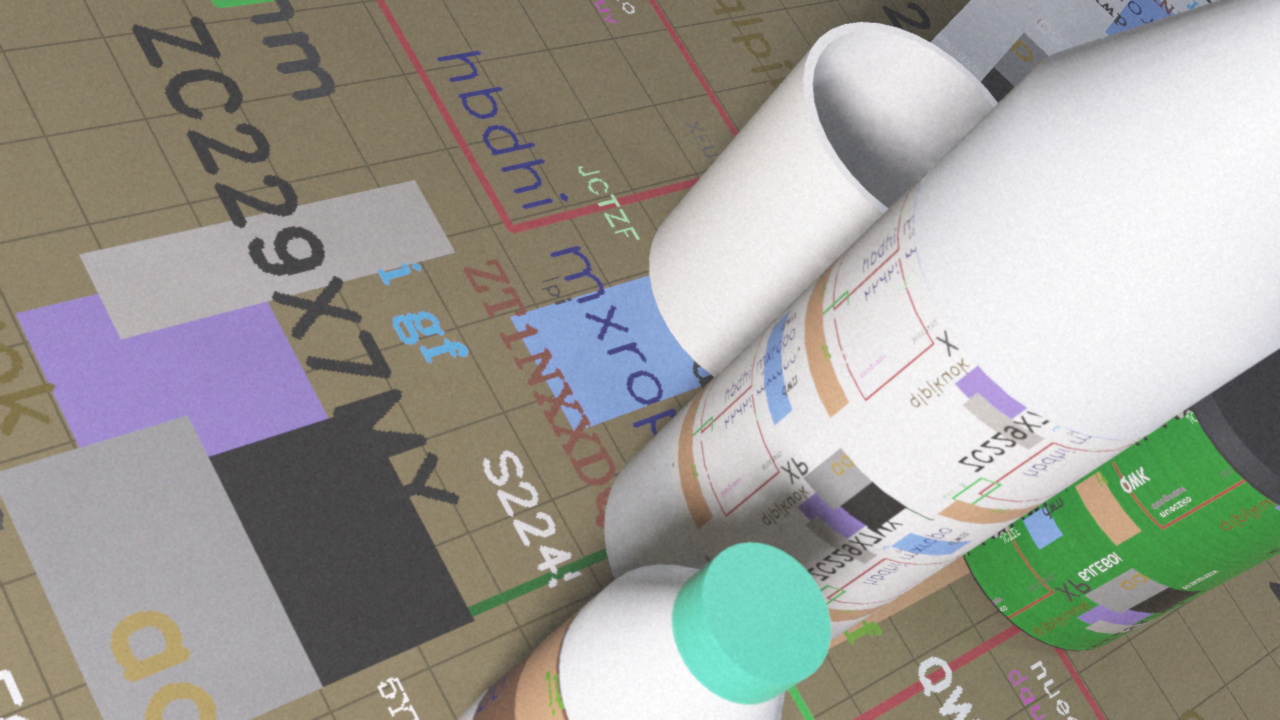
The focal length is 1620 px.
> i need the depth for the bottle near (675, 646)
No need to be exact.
From the lens, the bottle near (675, 646) is about 33 centimetres away.
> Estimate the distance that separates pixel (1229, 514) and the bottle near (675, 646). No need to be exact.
Taking depth into account, pixel (1229, 514) and the bottle near (675, 646) are 19 centimetres apart.
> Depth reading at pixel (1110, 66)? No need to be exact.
Pixel (1110, 66) appears at a camera distance of 31 centimetres.
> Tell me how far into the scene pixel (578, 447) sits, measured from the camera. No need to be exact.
From the lens, pixel (578, 447) is about 47 centimetres away.
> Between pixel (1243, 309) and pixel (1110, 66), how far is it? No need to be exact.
A string stretched from pixel (1110, 66) to pixel (1243, 309) would measure 5 centimetres.
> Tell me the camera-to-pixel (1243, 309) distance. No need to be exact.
Pixel (1243, 309) is at a depth of 31 centimetres.
